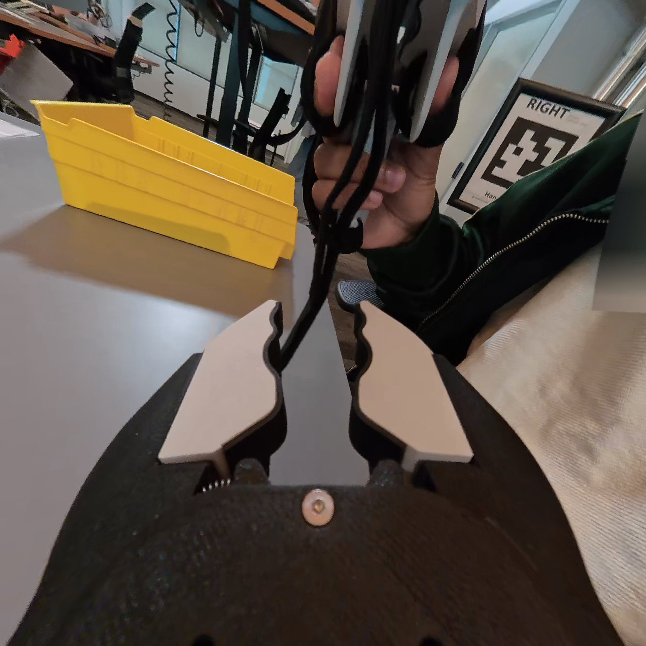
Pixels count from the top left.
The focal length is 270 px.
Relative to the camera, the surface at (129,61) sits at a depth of 2.718 metres.
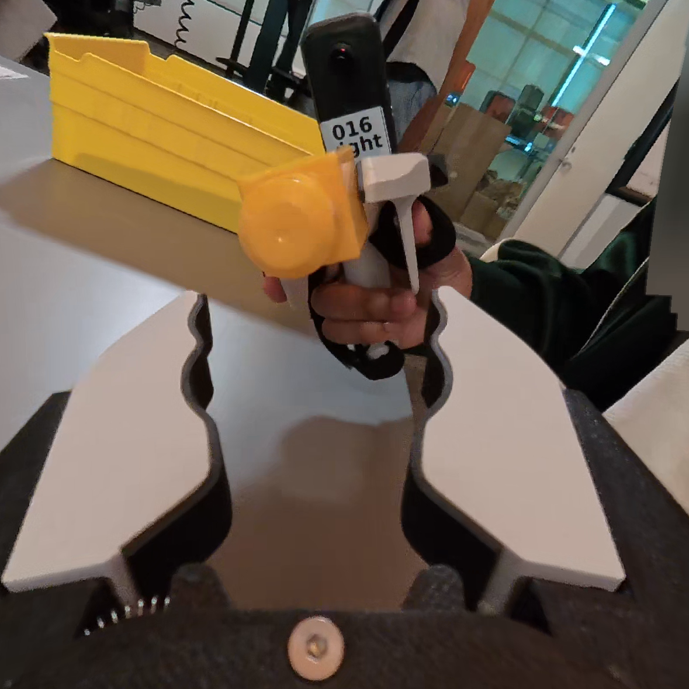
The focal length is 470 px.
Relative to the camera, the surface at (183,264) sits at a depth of 0.367 metres.
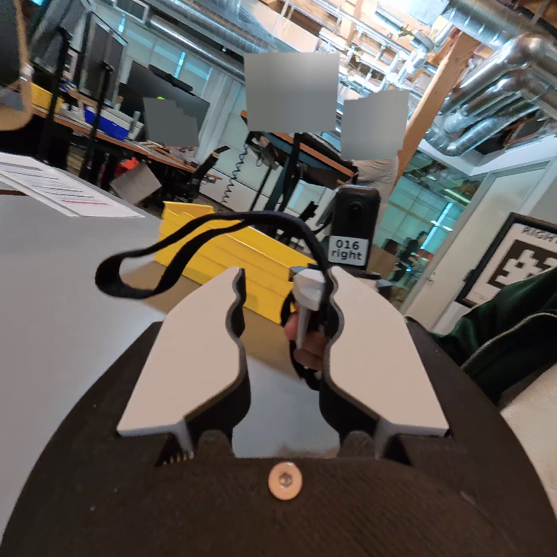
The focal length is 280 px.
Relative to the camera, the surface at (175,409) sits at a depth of 0.066 metres.
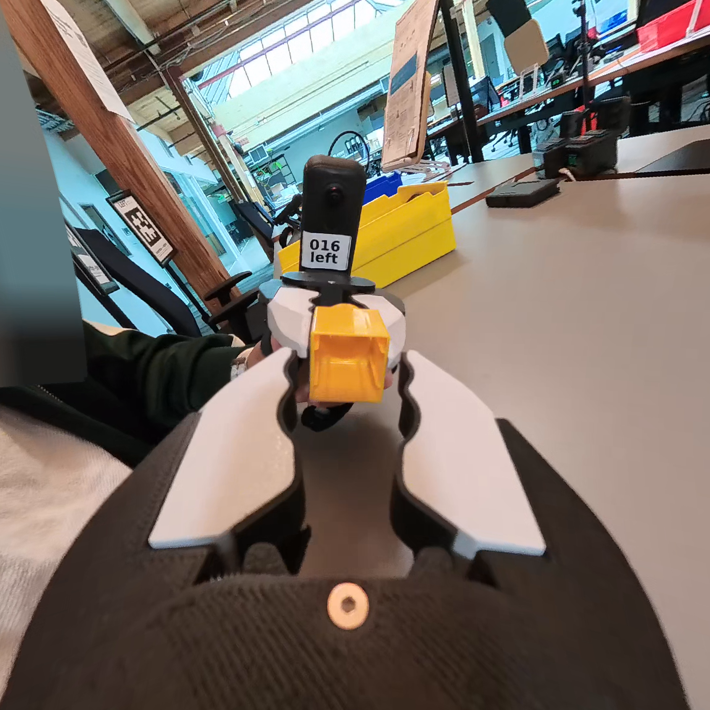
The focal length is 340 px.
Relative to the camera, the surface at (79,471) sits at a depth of 0.246 metres.
